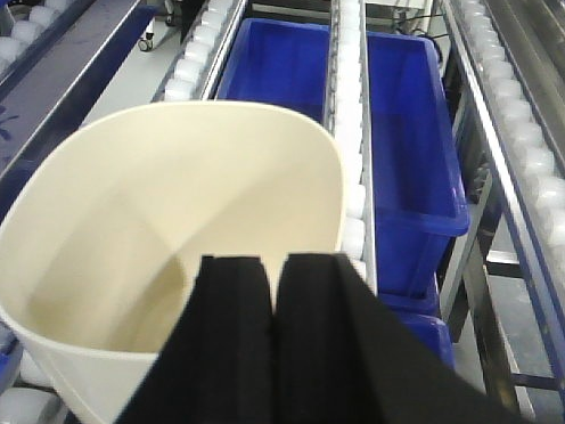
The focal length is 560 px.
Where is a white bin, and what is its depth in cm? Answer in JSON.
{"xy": [172, 217], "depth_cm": 29.5}
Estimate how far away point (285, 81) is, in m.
1.08
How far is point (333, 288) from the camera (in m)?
0.10
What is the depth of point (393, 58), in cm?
103.0
